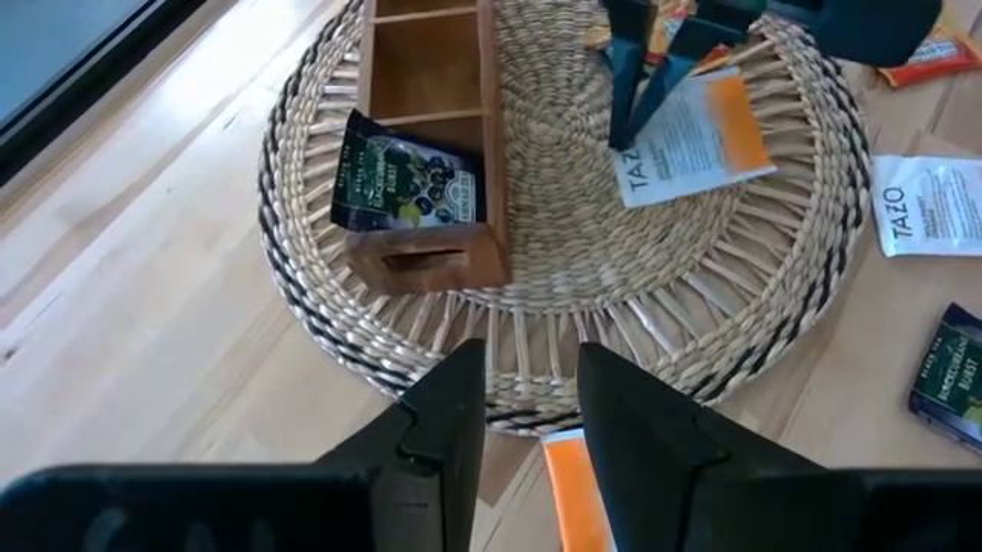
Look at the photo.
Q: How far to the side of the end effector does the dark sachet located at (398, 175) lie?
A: left 6.0 cm
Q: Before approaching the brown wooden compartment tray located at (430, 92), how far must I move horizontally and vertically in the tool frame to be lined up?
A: left 5.2 cm, up 6.0 cm
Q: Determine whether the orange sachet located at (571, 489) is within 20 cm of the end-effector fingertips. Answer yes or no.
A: yes
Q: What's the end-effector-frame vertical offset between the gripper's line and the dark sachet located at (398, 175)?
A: up 1.9 cm
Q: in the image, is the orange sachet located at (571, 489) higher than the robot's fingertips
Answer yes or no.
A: no
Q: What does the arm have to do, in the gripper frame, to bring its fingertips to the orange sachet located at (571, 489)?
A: right 2.7 cm, down 12.5 cm, forward 9.8 cm
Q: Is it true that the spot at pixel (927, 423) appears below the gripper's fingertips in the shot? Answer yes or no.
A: yes
